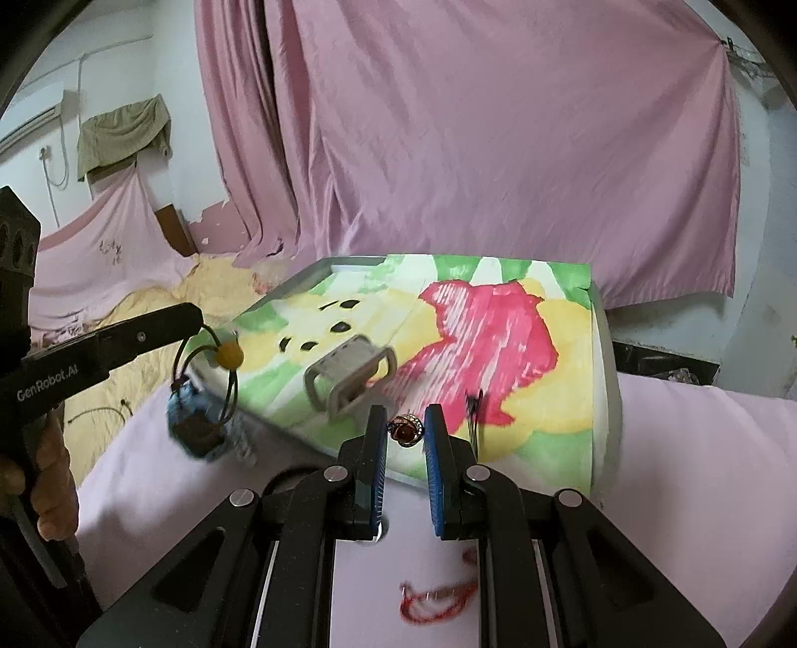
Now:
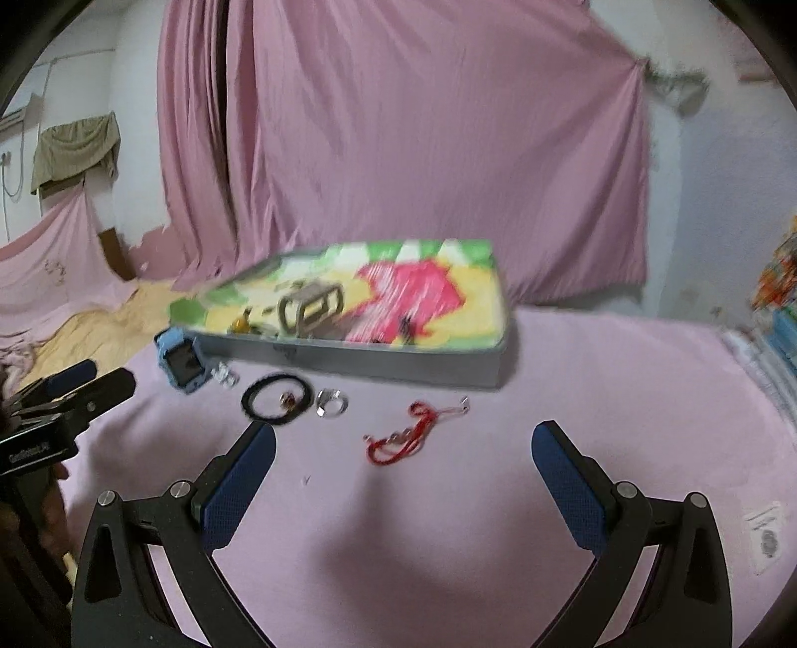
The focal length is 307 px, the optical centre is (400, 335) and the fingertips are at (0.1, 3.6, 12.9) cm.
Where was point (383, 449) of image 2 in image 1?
[424, 604]
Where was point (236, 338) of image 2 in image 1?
[258, 415]
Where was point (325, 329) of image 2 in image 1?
[371, 404]
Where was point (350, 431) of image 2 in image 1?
[385, 571]
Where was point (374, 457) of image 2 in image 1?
[409, 613]
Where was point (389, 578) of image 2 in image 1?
out of view
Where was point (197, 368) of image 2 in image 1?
[215, 438]
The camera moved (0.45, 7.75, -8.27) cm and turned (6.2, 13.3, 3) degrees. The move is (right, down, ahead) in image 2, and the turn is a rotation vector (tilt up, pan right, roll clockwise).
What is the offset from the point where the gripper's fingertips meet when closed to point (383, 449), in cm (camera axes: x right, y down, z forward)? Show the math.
Same point in image 1: (424, 604)
Lens distortion: too large to triangulate
Depth by eye ≈ 17.8 cm
Right of the camera ≈ -1.0 cm
Down from the camera ≈ 6.9 cm
Offset = (right, down, depth) − fingertips = (-1.0, 6.9, 17.8) − (0.1, 3.6, 12.9) = (-1.1, 3.3, 4.9) cm
Between the fingers? no
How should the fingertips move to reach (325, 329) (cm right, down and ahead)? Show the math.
Same point in image 1: (371, 404)
Lens distortion: small
Corrected for the turn = (371, 404) rotated by (-6.2, -13.3, -3) degrees = (299, 448)
Disparity in y = 448 − 329 = 119 px
Pixels from centre = 448 − 335 = 113 px
Depth = (focal length × move down − pixels from centre × move ahead) ÷ disparity = (307 × 7.75 − 113 × (-8.27)) ÷ 119 = (2379.25 − (-934.51)) ÷ 119 = 3313.76 ÷ 119 = 27.8 cm
Right of the camera ≈ -7.0 cm
Down from the camera ≈ -0.6 cm
Offset = (right, down, depth) − fingertips = (-7.0, -0.6, 27.8) − (0.1, 3.6, 12.9) = (-7.1, -4.2, 14.9) cm
Between the fingers? no
